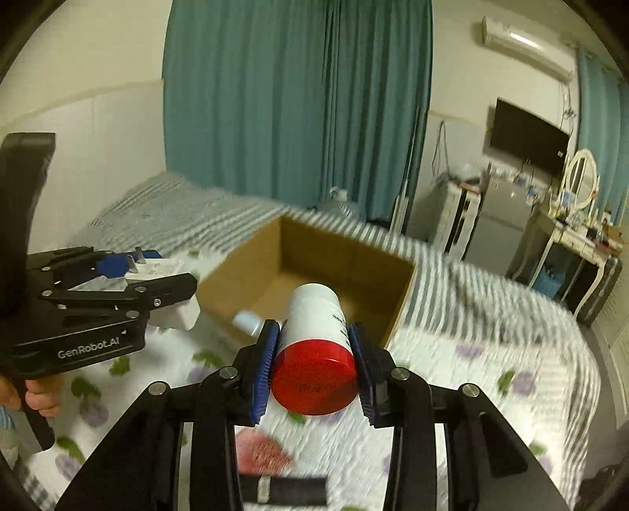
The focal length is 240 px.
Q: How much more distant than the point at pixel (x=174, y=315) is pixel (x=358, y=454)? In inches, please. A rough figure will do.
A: 2 inches
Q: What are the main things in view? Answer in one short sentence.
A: Two grippers, a bottle, an open cardboard box, a bed with a patterned cover, curtains, a wall-mounted TV, an air conditioner and a dressing table with a mirror are in view.
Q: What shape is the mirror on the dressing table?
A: Oval
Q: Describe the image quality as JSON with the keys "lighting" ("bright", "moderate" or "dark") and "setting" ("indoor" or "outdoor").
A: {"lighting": "moderate", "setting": "indoor"}
